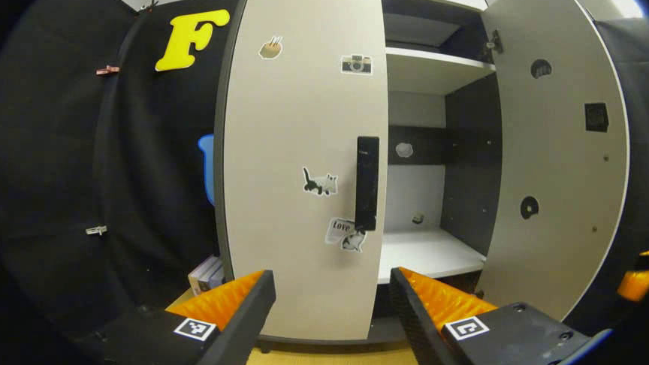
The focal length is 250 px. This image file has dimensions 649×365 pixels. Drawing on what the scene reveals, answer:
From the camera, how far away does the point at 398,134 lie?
2.048 feet

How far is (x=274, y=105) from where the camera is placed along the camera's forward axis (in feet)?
1.13

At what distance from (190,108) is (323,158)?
2.152 feet

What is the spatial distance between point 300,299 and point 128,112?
95.3cm

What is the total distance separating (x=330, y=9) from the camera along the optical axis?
32.3 centimetres

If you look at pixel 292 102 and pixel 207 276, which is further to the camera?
pixel 207 276

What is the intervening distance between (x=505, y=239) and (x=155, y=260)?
3.873 ft

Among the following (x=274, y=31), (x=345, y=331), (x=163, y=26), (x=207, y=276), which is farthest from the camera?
(x=163, y=26)

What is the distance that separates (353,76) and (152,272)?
1.14 metres

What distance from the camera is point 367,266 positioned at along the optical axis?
0.39m

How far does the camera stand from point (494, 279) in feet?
1.19

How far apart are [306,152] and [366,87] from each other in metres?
0.15

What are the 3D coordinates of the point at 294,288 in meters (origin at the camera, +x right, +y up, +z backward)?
(-0.055, -0.220, -0.395)

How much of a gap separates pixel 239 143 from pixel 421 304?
0.34 meters

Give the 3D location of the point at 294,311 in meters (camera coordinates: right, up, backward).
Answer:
(-0.059, -0.287, -0.405)

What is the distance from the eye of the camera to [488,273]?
386 mm

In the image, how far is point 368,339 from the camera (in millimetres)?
451

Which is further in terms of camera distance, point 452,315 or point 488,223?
point 488,223

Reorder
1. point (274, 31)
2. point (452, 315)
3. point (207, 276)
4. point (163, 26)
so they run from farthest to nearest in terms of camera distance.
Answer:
point (163, 26) → point (207, 276) → point (274, 31) → point (452, 315)

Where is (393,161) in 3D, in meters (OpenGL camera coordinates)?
(0.190, 0.062, -0.636)

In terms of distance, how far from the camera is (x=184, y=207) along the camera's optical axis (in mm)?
778

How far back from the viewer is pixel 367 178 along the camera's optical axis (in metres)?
0.32

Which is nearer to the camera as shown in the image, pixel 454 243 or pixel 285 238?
pixel 285 238
